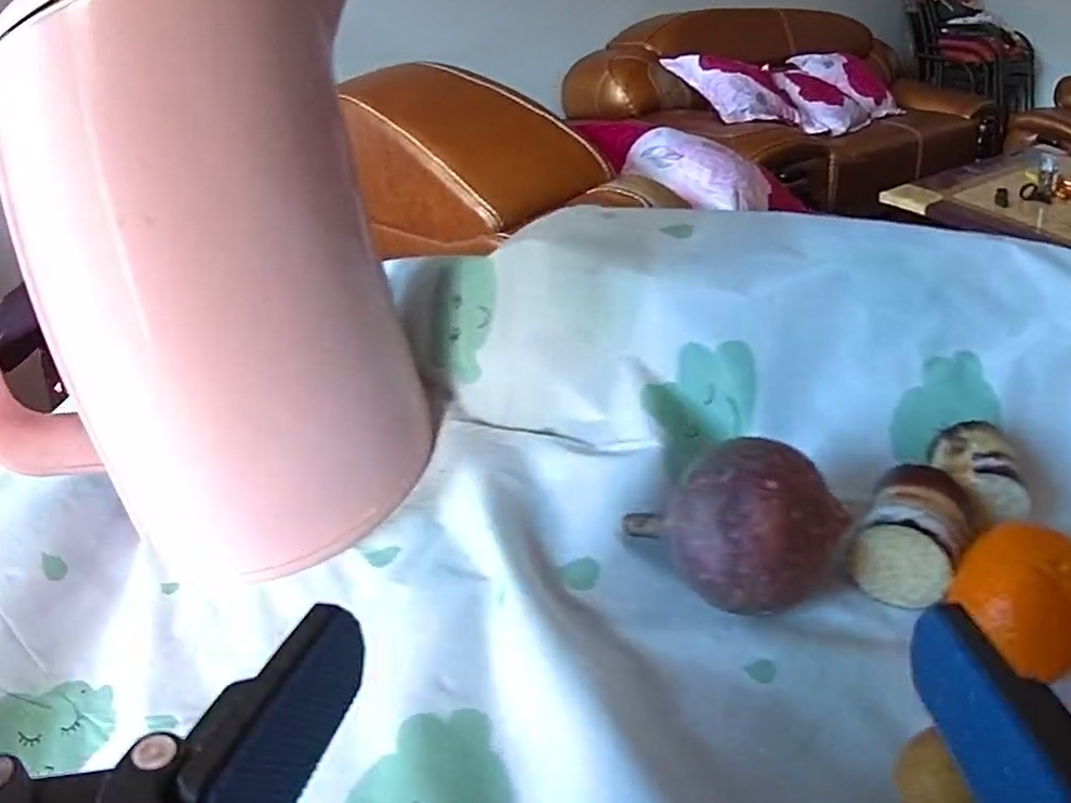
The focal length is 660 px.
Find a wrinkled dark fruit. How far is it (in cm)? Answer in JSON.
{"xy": [752, 528], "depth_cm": 16.6}
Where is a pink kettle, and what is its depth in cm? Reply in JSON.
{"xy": [151, 103], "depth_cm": 13.0}
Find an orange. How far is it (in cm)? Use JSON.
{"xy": [1022, 581], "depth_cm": 14.6}
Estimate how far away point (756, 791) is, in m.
0.14
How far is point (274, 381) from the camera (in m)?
0.19
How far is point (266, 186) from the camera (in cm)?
16.9
